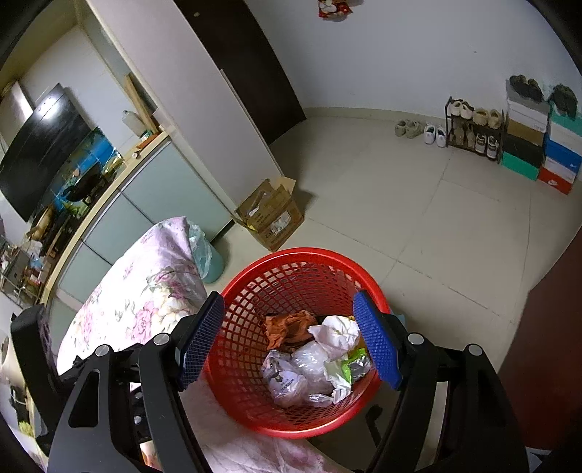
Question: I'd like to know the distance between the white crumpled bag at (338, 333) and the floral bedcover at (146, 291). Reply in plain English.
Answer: Measured in 3D, the distance from the white crumpled bag at (338, 333) to the floral bedcover at (146, 291) is 30.6 centimeters.

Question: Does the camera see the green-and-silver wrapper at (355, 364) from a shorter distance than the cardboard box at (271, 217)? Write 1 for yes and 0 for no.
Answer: 1

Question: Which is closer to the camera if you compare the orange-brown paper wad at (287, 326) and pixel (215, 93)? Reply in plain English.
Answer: Between the orange-brown paper wad at (287, 326) and pixel (215, 93), the one that comes first in depth is the orange-brown paper wad at (287, 326).

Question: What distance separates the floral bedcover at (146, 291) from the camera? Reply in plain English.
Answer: The z-distance from the camera to the floral bedcover at (146, 291) is 31.2 centimeters.

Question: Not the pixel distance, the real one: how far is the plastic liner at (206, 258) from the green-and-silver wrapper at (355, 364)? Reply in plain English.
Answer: The green-and-silver wrapper at (355, 364) lies at a distance from the plastic liner at (206, 258) of about 106.0 centimeters.

